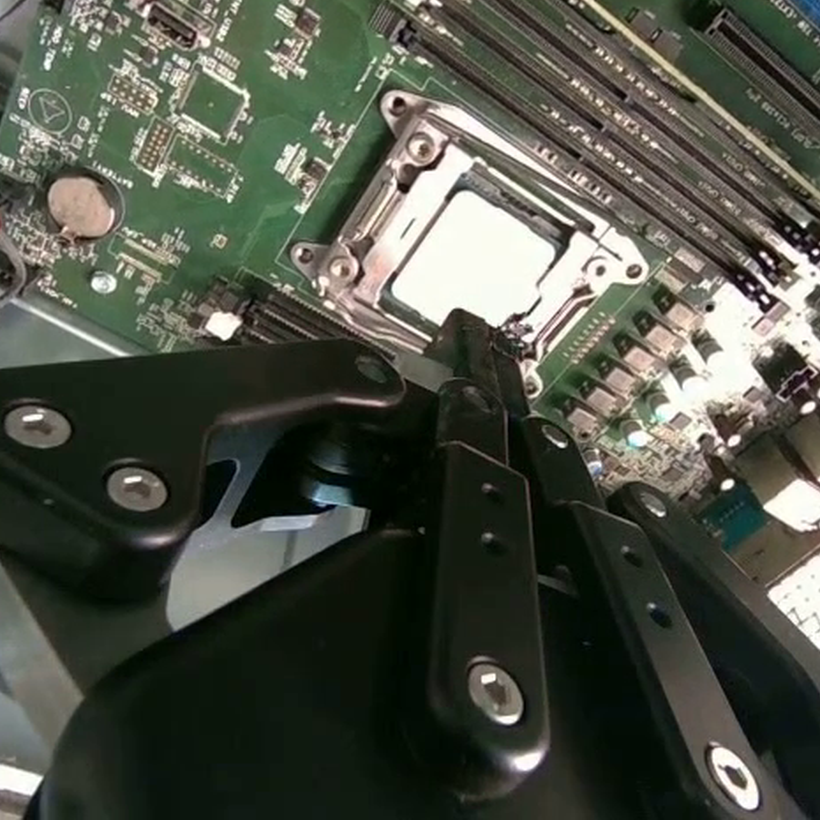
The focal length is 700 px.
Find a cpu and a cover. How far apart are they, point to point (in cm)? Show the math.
Cpu: pixel (478, 256), depth ≈ 22.2 cm
Cover: pixel (388, 196), depth ≈ 21.3 cm
Offset across the image ≈ 3.3 cm
Depth offset = 22.2 - 21.3 = 0.9 cm
Total distance = √(offset across the image² + depth offset²) = √(3.3² + 0.9²) = 3.4 cm
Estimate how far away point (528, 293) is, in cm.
23.1
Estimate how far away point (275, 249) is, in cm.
22.9
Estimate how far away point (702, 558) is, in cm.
10.5
